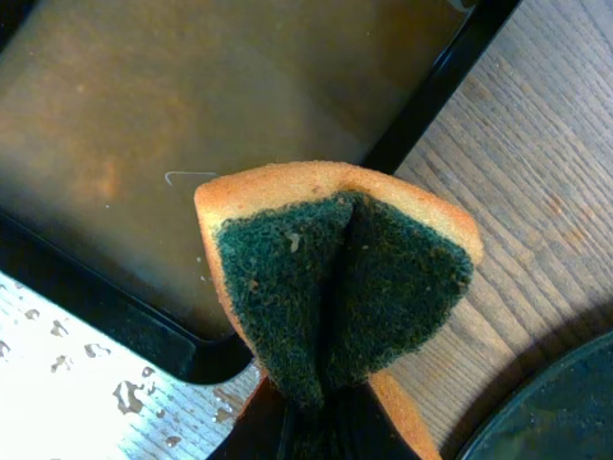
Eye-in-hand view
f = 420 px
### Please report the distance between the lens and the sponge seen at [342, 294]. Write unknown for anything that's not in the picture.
Maybe 7.3 cm.

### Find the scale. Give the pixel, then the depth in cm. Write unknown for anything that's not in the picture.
unknown

